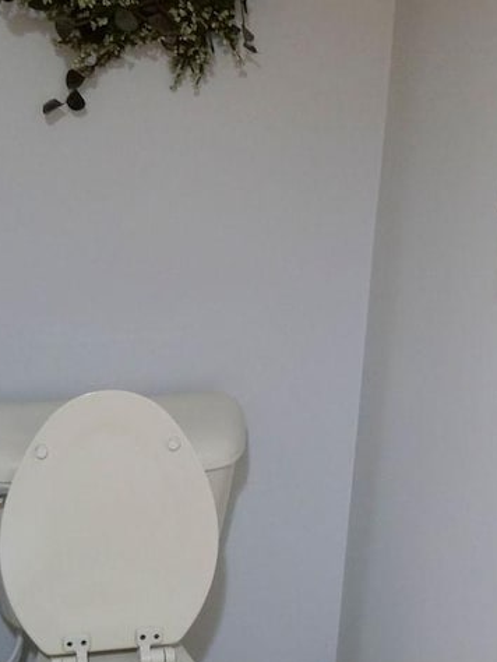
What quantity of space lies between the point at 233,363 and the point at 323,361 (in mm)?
179

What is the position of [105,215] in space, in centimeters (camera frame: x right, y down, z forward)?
(-25, -20, 175)

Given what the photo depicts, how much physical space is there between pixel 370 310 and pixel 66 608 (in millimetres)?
772

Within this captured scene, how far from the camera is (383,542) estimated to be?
1.88 metres

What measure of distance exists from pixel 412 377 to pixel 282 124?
501mm

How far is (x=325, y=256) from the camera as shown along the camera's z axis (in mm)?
1868

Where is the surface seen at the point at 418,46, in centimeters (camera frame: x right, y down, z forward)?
(28, -47, 164)

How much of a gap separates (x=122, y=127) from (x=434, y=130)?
0.53 metres

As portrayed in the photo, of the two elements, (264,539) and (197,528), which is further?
(264,539)

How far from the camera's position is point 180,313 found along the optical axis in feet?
6.04

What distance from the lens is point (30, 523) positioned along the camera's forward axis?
162cm

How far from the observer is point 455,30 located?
150 centimetres

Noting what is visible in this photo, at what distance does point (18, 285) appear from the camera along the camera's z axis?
176cm

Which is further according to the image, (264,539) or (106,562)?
(264,539)

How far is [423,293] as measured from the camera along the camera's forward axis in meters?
1.65

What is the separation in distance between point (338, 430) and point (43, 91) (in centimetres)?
87

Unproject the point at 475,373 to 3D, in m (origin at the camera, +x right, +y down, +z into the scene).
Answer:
(0.33, 0.06, 1.47)

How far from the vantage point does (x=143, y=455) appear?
5.41ft

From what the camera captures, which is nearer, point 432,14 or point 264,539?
point 432,14

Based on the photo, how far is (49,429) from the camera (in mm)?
1607

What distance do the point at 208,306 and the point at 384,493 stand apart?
18.8 inches
